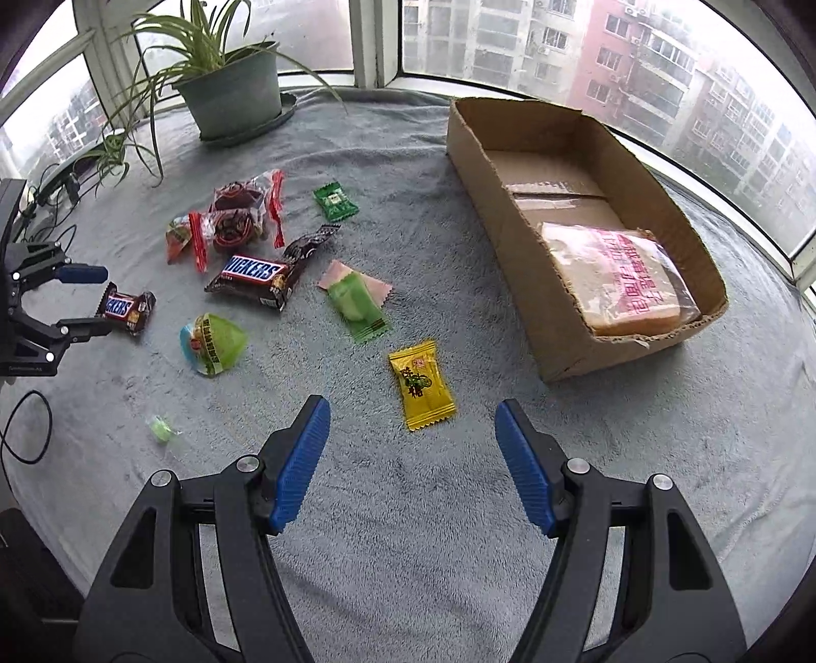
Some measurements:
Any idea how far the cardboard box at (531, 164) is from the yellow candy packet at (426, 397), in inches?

10.3

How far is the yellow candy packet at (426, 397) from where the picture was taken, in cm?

16.9

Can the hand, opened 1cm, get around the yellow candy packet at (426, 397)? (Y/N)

N

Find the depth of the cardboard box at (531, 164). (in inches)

11.0

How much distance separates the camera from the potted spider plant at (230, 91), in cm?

24.6

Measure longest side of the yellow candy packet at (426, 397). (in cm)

4.6

